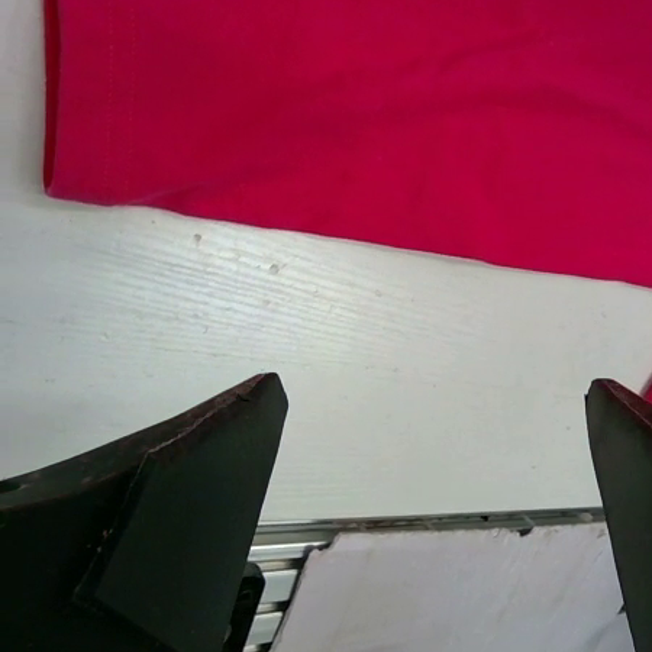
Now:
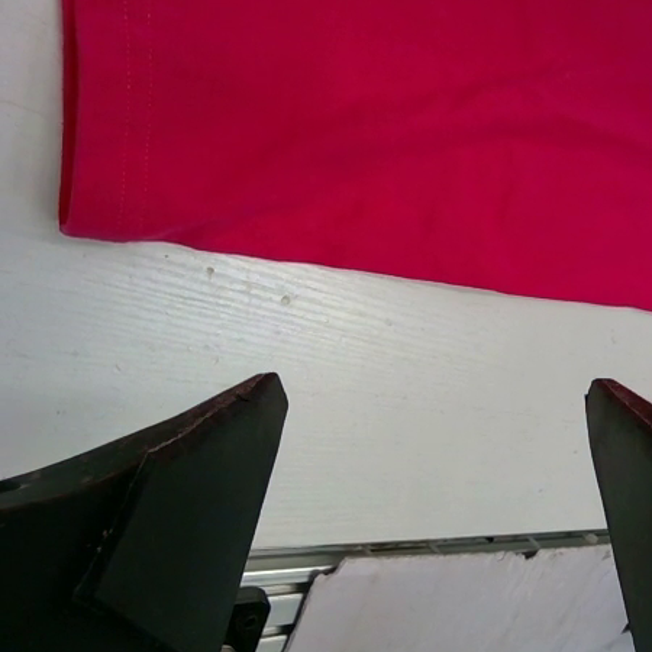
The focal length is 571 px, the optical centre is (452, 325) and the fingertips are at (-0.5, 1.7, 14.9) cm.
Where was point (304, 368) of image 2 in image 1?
[294, 339]
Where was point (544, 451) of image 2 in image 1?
[536, 427]
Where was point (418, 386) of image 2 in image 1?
[408, 358]
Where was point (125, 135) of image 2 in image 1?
[108, 97]
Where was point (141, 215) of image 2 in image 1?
[126, 178]
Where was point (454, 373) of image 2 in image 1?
[444, 345]
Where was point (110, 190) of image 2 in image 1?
[94, 152]
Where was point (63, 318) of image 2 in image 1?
[49, 283]
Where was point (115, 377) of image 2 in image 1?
[103, 345]
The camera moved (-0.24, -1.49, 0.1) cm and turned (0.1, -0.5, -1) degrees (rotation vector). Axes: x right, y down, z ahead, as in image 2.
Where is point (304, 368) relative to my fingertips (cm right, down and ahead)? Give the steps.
Same point in image 1: (294, 339)
Lens distortion: small
Corrected for the turn = (294, 339) rotated by (-0.1, 0.5, 1) degrees = (299, 337)
Shift in y = 337 − 368 = -31 px
Pixels from centre = 337 − 325 = 12 px
Depth = (focal length × move down − pixels from centre × move ahead) ÷ shift = (571 × (-1.49) − 12 × 0.1) ÷ (-31) = (-850.79 − 1.2) ÷ (-31) = -851.99 ÷ (-31) = 27.5 cm
Right of the camera = (x − centre x) × depth ÷ focal length = (304 − 452) × 27.5 ÷ 571 = -7.1 cm
Down from the camera = (y − centre y) × depth ÷ focal length = (368 − 325) × 27.5 ÷ 571 = 2.1 cm
From the fingertips = (right, down, depth) − fingertips = (-7.1, 2.1, 27.5) − (-0.5, 1.7, 14.9) = (-6.6, 0.4, 12.6) cm
Between the fingers? no
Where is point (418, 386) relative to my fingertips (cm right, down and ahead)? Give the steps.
Same point in image 1: (408, 358)
Lens distortion: small
Corrected for the turn = (408, 358) rotated by (-0.1, 0.5, 1) degrees = (412, 358)
Shift in y = 358 − 386 = -28 px
Pixels from centre = 358 − 325 = 33 px
Depth = (focal length × move down − pixels from centre × move ahead) ÷ shift = (571 × (-1.49) − 33 × 0.1) ÷ (-28) = (-850.79 − 3.3) ÷ (-28) = -854.09 ÷ (-28) = 30.5 cm
Right of the camera = (x − centre x) × depth ÷ focal length = (418 − 452) × 30.5 ÷ 571 = -1.8 cm
Down from the camera = (y − centre y) × depth ÷ focal length = (386 − 325) × 30.5 ÷ 571 = 3.3 cm
From the fingertips = (right, down, depth) − fingertips = (-1.8, 3.3, 30.5) − (-0.5, 1.7, 14.9) = (-1.3, 1.6, 15.6) cm
Between the fingers? no
